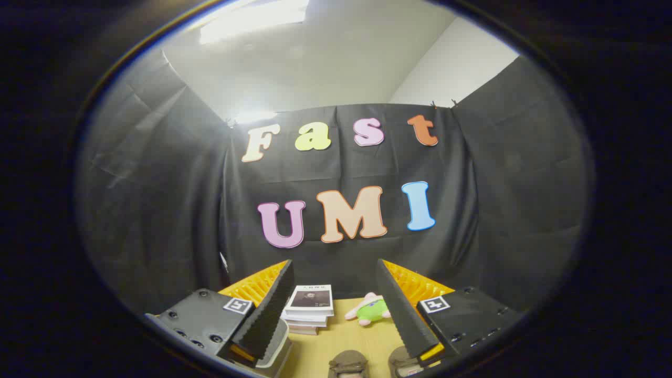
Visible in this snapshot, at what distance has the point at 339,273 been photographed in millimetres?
869

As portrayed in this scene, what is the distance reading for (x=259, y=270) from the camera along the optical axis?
89.6 centimetres

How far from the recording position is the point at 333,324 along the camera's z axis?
462mm

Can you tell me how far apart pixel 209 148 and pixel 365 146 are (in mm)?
1091

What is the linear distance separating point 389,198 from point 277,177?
0.692m

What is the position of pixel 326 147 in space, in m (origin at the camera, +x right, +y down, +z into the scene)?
(-0.087, -0.348, 1.037)

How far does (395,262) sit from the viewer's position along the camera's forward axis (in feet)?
2.801

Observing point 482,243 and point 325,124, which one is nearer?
point 482,243

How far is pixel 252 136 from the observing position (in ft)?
3.695

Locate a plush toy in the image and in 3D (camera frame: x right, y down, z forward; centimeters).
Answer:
(369, 311), at (10.0, 44.6, 45.0)

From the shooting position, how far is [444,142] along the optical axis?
0.955 metres

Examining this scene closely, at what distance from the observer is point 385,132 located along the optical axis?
1.029 meters

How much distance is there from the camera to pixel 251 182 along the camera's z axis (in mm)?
1035

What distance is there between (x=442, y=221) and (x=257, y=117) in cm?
167.5

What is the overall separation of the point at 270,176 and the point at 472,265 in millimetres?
1451

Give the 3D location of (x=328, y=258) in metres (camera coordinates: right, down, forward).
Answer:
(-0.062, 0.398, 0.894)
